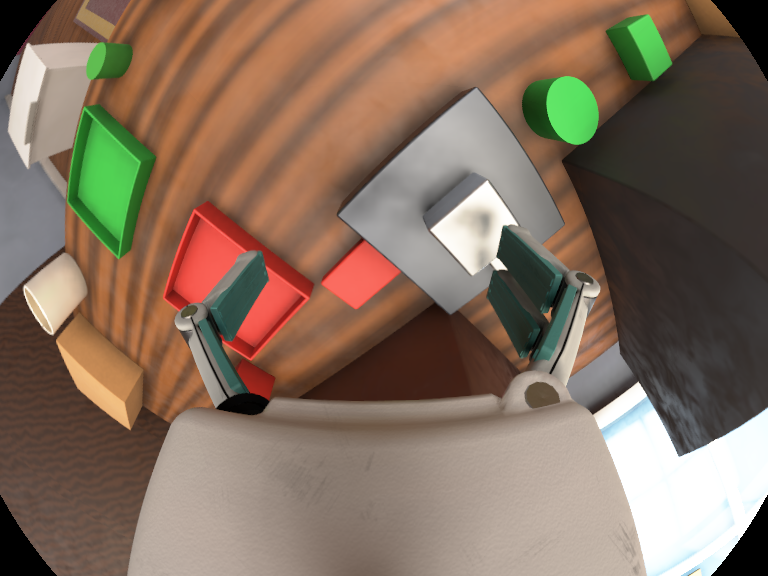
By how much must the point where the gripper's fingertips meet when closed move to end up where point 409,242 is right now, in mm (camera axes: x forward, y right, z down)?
(41, 19, -17)

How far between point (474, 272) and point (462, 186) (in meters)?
0.052

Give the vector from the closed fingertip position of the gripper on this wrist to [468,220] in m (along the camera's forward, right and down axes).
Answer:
(0.005, 0.048, -0.024)

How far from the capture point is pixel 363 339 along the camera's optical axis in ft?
0.864

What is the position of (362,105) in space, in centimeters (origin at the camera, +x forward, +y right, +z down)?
(14.4, -1.4, -12.1)

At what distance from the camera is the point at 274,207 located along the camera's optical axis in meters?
0.183

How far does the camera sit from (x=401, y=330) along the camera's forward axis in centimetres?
24.9

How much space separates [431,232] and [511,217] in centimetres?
4.8

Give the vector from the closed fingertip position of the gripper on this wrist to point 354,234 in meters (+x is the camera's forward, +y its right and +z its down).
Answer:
(0.069, -0.021, -0.029)

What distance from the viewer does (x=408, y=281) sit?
0.225 m

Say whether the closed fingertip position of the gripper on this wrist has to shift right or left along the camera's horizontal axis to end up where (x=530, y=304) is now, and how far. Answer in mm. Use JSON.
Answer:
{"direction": "right", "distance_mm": 68}

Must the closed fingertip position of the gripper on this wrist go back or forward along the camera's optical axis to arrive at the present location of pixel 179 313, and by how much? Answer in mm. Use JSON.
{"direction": "back", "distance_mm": 50}

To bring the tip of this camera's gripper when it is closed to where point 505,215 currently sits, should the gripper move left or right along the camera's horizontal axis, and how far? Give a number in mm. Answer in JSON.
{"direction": "right", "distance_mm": 70}

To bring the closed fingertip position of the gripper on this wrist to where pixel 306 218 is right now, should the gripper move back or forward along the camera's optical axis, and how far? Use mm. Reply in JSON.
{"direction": "forward", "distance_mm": 60}

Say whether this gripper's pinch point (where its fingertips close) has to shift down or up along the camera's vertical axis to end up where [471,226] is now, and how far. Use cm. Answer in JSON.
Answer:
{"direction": "up", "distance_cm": 2.1}

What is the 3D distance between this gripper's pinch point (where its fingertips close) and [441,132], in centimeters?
8.4

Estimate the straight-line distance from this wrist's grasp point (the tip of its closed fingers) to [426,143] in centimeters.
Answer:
7.6

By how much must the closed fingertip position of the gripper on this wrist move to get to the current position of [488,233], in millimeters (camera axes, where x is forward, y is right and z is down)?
(9, 61, -18)

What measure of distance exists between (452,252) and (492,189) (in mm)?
42

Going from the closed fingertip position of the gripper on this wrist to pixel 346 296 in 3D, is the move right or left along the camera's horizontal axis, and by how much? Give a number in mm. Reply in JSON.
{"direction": "left", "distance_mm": 29}
